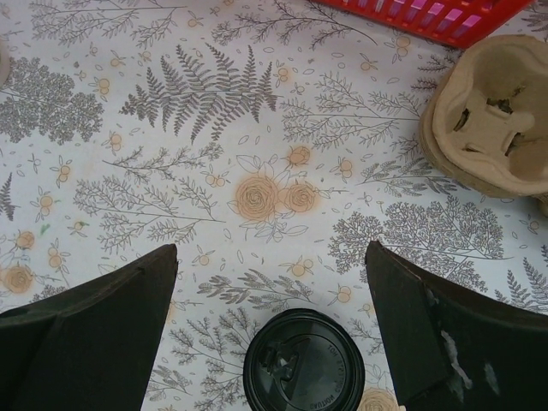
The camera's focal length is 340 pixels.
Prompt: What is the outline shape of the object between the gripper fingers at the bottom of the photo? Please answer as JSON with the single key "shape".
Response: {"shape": "circular"}

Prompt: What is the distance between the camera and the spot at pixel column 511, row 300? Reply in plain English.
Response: From the look of it, the spot at pixel column 511, row 300 is 295 mm from the camera.

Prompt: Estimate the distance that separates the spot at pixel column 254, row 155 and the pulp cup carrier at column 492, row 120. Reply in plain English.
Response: The real-world distance between the spot at pixel column 254, row 155 and the pulp cup carrier at column 492, row 120 is approximately 207 mm.

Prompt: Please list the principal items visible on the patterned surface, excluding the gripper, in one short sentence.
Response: The principal items in view are a slotted plastic basket, a moulded pulp cup carrier and a plastic lid.

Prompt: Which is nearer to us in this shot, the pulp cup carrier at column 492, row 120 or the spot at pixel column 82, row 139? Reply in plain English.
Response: Of the pulp cup carrier at column 492, row 120 and the spot at pixel column 82, row 139, the one in front from the camera's view is the pulp cup carrier at column 492, row 120.

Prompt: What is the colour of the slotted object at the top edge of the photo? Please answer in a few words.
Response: Bright red

